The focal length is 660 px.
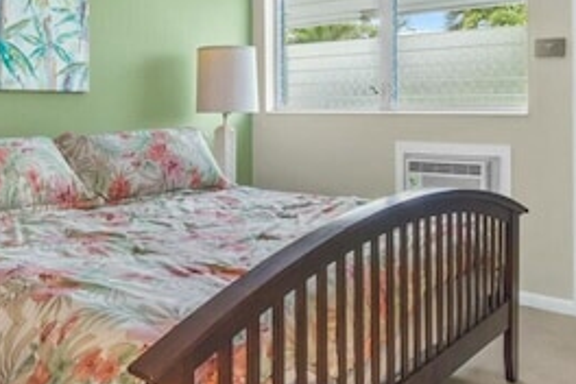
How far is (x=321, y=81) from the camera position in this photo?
172 inches

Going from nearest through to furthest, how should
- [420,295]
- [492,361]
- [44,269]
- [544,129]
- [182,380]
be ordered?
[182,380], [44,269], [420,295], [492,361], [544,129]

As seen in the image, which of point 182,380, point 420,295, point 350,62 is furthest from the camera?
point 350,62

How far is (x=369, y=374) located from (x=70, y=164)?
174 cm

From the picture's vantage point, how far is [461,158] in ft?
12.3

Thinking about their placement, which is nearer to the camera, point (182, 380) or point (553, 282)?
point (182, 380)

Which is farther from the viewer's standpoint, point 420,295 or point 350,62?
point 350,62

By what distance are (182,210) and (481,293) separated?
1163 millimetres

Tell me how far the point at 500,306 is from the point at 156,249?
4.55 feet

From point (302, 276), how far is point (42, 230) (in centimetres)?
113

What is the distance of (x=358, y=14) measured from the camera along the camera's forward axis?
4.13 metres

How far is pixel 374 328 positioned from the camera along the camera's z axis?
182 centimetres

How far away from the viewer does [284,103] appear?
15.0 ft

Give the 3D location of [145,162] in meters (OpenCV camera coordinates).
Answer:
(-0.68, -0.14, 3.07)

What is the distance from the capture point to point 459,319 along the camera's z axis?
7.75 feet

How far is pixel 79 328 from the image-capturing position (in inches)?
54.2

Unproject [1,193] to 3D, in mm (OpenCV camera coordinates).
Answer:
(-1112, 4, 2463)

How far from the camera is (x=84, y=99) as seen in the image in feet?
11.3

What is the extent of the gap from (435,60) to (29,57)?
227cm

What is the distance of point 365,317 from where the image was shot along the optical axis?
5.96 ft

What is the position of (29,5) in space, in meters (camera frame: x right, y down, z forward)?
(-1.27, -0.91, 3.03)

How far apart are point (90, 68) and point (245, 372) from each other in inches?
97.4

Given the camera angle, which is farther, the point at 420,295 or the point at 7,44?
the point at 7,44
